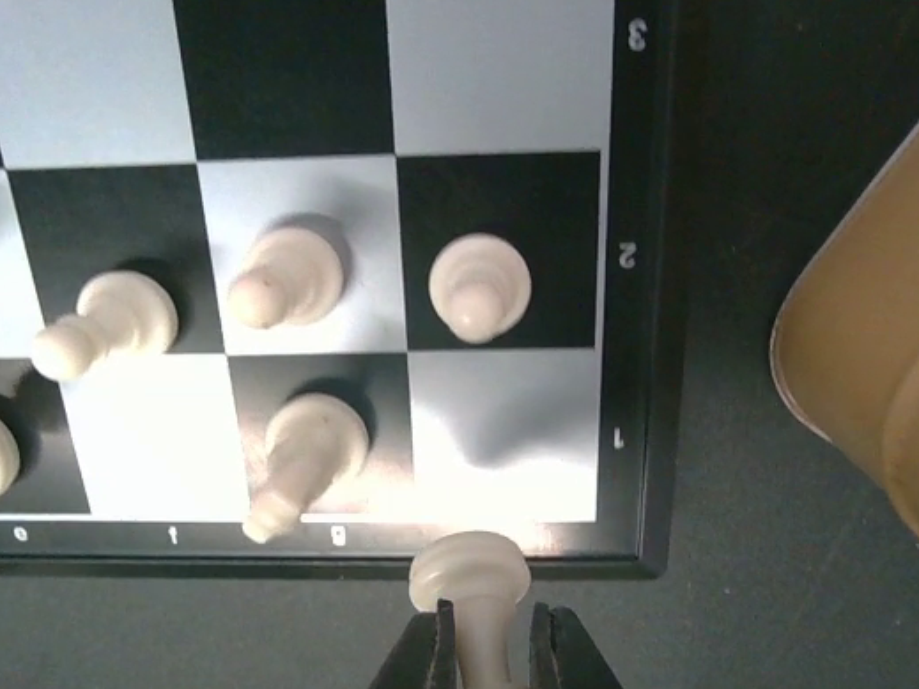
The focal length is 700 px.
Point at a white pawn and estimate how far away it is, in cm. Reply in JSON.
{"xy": [126, 314], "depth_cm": 10.8}
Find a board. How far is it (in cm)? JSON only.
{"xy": [114, 123], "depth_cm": 10.6}
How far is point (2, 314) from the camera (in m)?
0.12
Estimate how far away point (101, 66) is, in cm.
10.4
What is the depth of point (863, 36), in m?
0.11
